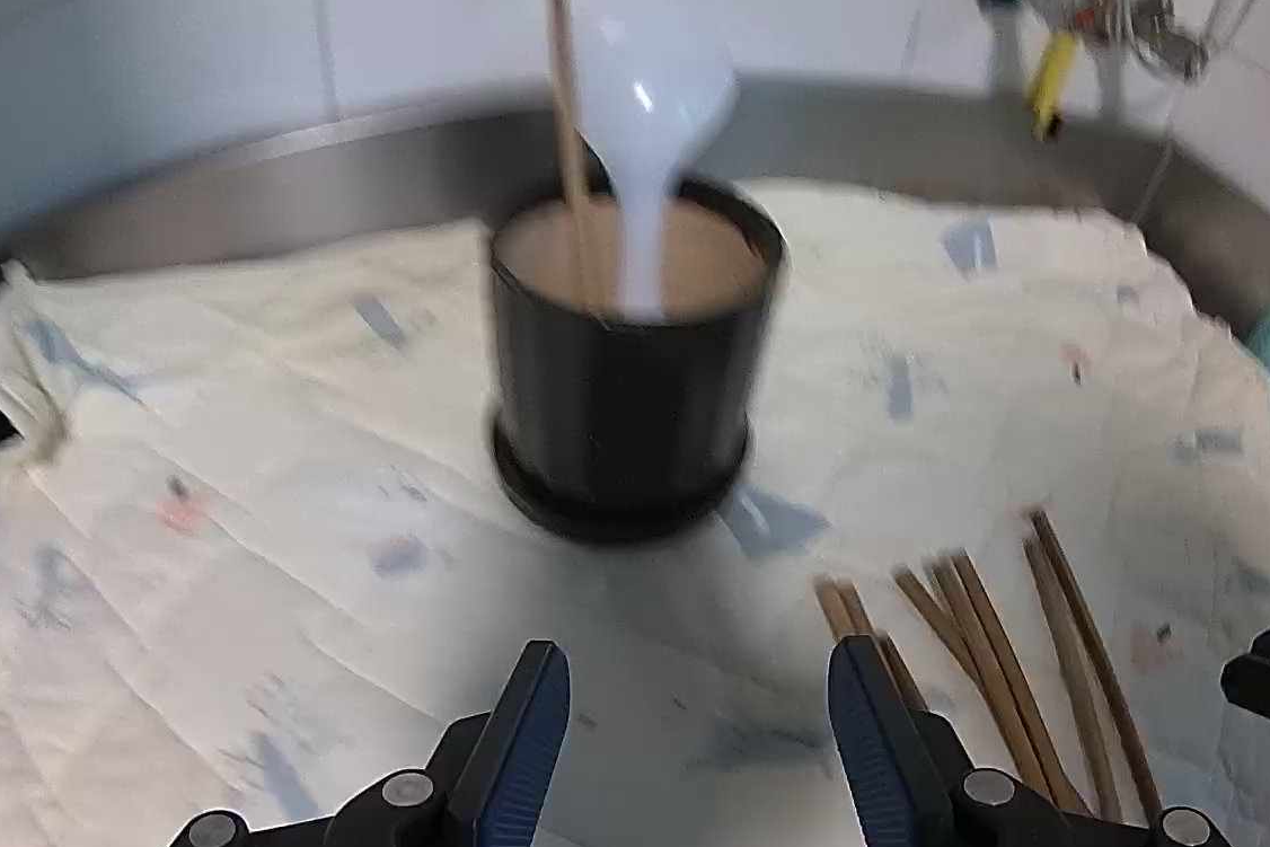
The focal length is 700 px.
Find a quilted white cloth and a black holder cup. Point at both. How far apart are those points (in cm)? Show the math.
Quilted white cloth: pixel (255, 563), depth ≈ 24.3 cm
Black holder cup: pixel (618, 430), depth ≈ 23.1 cm
Gap in the image plane ≈ 16.4 cm
Depth gap = 24.3 - 23.1 = 1.2 cm
Total distance = √(gap in the image plane² + depth gap²) = √(16.4² + 1.2²) = 16.4 cm
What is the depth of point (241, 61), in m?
0.23
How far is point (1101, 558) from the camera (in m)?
0.30
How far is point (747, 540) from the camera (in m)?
0.28
